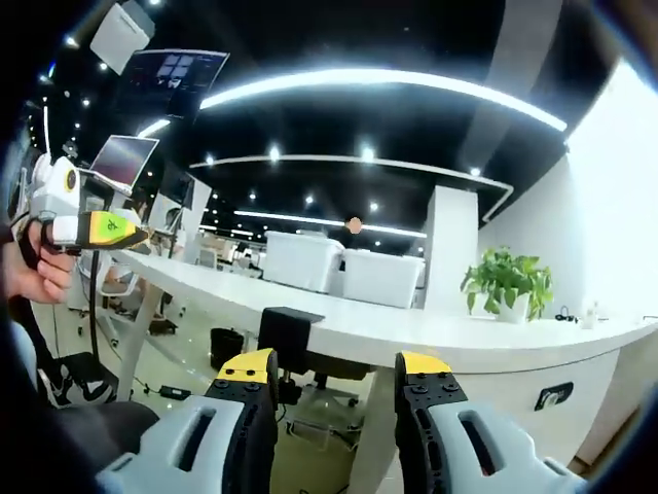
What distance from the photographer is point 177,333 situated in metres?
1.462

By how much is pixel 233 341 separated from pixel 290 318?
1.434 m

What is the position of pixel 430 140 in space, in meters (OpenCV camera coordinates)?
(1.248, -1.480, 2.543)

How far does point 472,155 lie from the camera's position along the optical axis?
8.248 ft

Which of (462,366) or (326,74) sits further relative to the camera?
(326,74)

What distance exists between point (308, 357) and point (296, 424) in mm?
1040

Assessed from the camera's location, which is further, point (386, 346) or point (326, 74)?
point (326, 74)

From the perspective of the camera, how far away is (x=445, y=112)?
6.655ft

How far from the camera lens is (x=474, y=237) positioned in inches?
110.16

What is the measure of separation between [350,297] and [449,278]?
2.263 m

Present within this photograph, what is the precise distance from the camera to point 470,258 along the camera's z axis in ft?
9.017

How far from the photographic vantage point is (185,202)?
1758 mm

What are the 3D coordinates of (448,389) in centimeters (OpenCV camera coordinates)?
(4.2, 5.4, 6.2)

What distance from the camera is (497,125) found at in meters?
1.847

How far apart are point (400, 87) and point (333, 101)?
2.760ft

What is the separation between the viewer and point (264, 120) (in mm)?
2685

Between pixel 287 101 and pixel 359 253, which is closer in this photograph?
pixel 359 253

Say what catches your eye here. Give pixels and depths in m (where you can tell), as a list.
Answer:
- white desk [411,328]
- black block [288,336]: 0.185 m
- plant [504,283]: 0.649 m
